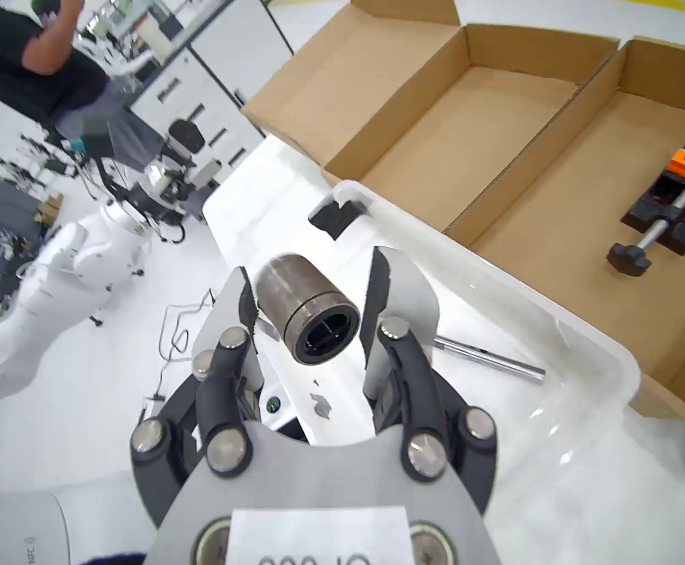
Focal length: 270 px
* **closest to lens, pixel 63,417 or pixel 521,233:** pixel 521,233
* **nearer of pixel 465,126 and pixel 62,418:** pixel 465,126
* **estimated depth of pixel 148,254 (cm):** 219.3
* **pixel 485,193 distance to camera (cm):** 26.7
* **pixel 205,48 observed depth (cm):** 96.0
